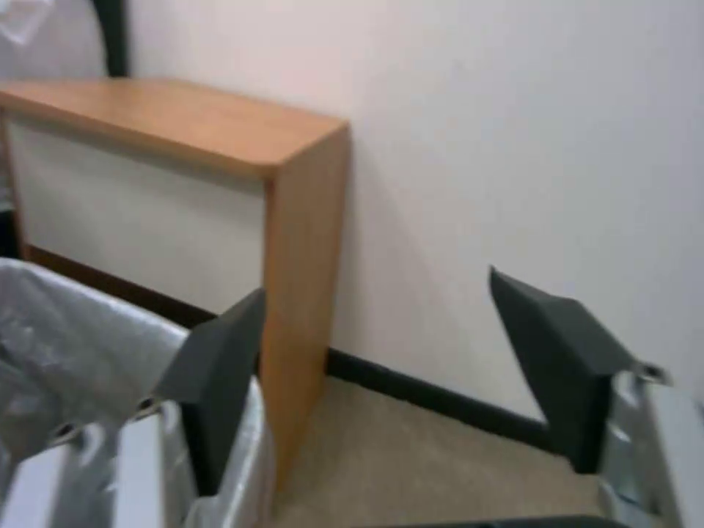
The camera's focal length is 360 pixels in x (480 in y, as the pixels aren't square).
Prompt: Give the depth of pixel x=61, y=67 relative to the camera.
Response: 621 millimetres.

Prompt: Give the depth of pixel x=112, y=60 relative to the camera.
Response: 750 millimetres.

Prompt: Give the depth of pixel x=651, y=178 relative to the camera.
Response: 589 millimetres.

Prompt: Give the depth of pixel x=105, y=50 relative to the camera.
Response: 732 millimetres.

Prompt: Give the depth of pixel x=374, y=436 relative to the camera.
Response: 750 millimetres.

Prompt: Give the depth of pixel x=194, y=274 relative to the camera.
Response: 450 millimetres.

